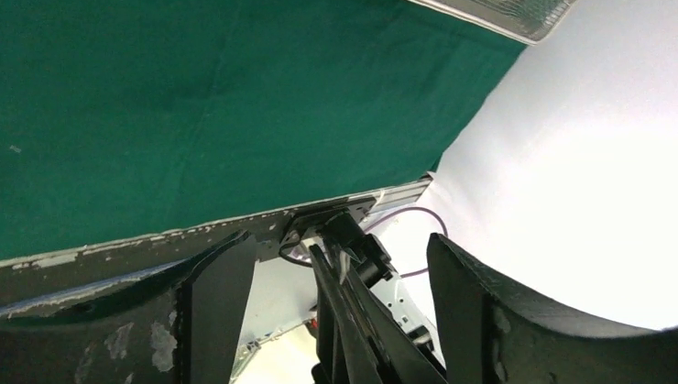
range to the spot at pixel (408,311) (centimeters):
55.9
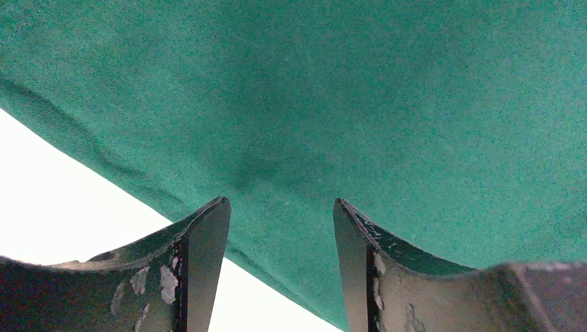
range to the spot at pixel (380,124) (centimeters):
16.4
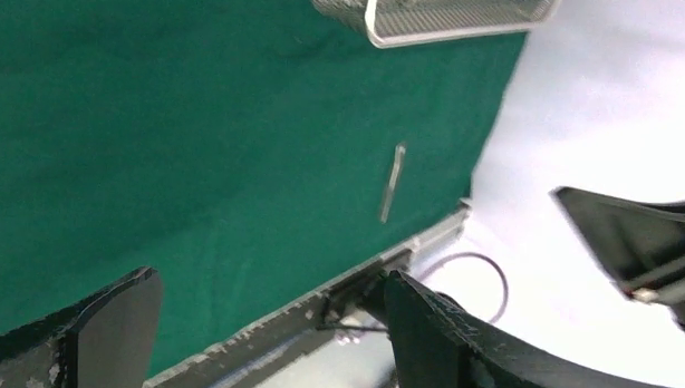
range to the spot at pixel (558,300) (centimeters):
85.6
